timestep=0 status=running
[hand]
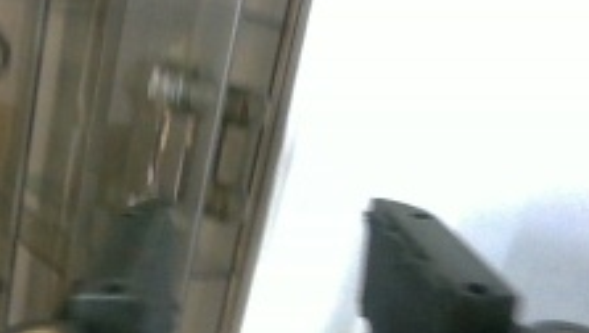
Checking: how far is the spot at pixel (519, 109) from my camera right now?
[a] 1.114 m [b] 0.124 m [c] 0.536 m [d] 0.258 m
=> b
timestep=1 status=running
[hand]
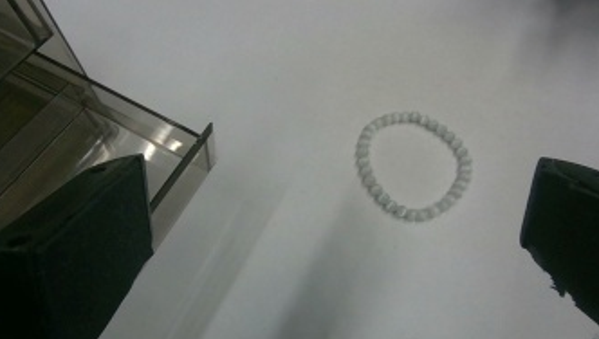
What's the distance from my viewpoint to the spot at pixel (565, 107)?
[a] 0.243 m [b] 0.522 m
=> a
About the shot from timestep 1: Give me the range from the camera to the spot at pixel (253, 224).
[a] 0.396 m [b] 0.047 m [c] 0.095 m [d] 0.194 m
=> d
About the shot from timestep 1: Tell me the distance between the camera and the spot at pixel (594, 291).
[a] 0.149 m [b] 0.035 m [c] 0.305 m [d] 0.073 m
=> d
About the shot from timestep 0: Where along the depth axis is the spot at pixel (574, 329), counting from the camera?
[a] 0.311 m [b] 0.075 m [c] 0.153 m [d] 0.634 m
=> b
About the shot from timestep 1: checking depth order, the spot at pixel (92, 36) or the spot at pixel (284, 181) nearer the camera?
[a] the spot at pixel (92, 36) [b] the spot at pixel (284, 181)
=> b
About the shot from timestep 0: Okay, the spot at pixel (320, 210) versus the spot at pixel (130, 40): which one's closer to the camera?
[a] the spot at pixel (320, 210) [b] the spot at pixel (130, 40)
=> b
